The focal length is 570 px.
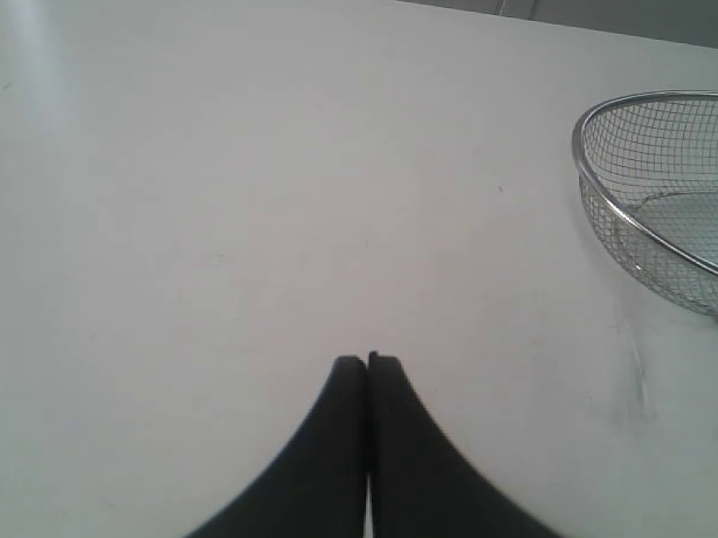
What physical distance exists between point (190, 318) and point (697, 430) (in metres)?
0.253

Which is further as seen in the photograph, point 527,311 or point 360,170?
point 360,170

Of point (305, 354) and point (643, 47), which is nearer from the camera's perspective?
point (305, 354)

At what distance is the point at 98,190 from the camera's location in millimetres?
353

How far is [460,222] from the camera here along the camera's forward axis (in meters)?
0.380

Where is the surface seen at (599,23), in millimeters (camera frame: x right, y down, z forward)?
(422, -430, 1003)

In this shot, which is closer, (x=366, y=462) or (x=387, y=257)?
(x=366, y=462)

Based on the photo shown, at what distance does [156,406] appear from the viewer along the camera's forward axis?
9.94 inches

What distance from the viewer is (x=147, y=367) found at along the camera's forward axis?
0.266 meters

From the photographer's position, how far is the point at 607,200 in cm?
32.8

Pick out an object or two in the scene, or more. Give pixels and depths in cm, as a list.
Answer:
- table [163,223]: 33.9 cm

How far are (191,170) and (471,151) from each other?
213 mm

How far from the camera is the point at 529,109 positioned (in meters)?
0.514

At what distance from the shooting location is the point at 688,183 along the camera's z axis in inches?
17.71

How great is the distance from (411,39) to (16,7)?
37.7 centimetres

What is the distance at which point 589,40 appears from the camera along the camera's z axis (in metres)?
0.661

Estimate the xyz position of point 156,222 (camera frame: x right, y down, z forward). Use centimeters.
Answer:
(-11.9, -2.7, 33.9)

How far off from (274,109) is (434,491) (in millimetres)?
422
